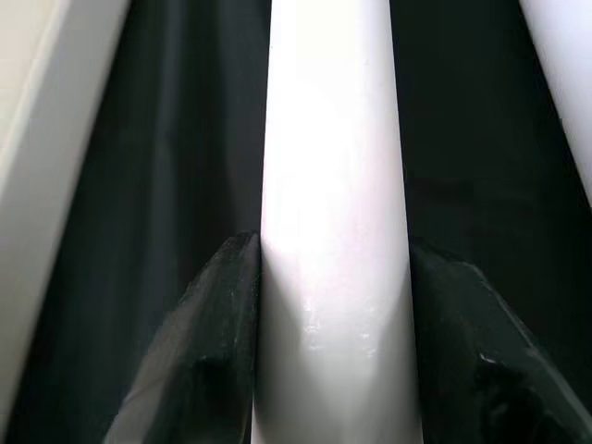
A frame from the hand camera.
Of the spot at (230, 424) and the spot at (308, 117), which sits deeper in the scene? the spot at (308, 117)
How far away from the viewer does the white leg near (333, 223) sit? roughly 7.8 cm
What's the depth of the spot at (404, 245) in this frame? roughly 8.1 cm
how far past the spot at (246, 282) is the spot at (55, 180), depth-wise roughly 10.2 cm
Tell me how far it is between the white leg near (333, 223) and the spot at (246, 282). roughly 2.2 cm
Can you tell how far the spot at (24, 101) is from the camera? roughly 16.4 cm
